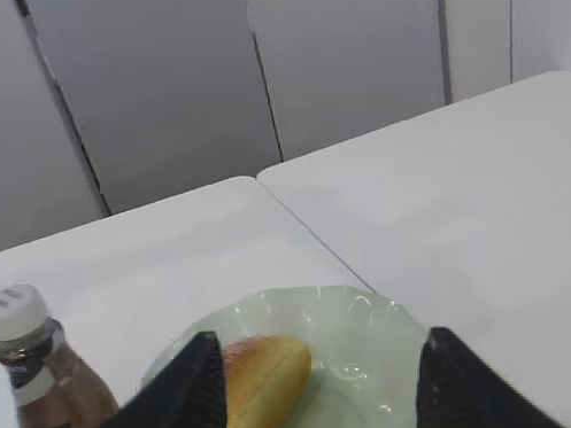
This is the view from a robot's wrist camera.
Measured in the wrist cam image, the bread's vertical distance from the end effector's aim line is 18 cm down.
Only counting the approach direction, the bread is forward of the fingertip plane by 22 cm.
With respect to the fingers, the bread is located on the left.
